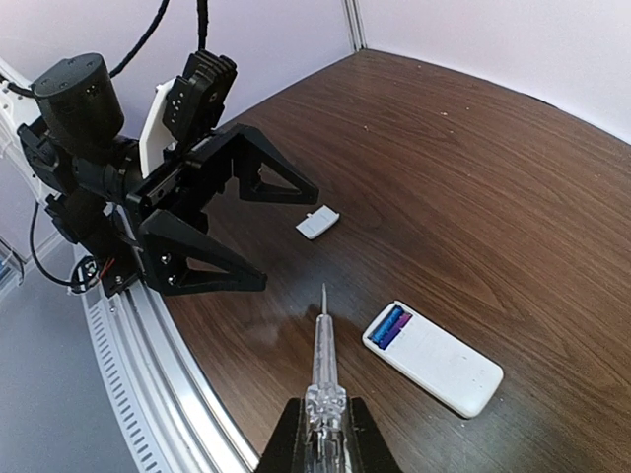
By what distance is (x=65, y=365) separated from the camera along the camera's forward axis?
1.175 feet

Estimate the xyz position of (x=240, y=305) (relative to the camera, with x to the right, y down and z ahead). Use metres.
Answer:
(-0.093, 0.083, 0.373)

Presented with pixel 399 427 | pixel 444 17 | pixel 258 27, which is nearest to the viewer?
pixel 399 427

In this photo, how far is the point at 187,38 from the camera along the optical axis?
0.57 m

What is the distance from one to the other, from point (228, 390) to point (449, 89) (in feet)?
2.05

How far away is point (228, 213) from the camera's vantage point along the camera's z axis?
47.8 cm

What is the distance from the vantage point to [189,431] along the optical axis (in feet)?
0.94

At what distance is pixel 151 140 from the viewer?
189 mm

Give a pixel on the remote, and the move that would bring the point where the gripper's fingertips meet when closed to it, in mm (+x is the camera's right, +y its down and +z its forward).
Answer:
(438,361), offset (103, 58, 178)

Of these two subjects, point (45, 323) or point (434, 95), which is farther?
point (434, 95)

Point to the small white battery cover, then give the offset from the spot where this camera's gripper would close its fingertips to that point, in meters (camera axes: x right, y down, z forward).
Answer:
(316, 222), offset (-0.006, -0.070, 0.332)

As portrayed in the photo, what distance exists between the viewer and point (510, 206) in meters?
0.38

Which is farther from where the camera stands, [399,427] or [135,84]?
[135,84]

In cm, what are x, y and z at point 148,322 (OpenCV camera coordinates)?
(-22.3, 11.4, 38.5)

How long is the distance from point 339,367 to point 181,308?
0.693ft

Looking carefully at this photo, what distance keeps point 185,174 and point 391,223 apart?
0.26 metres

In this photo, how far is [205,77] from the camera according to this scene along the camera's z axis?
160 millimetres

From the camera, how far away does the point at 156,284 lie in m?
0.20

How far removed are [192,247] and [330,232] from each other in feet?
0.81
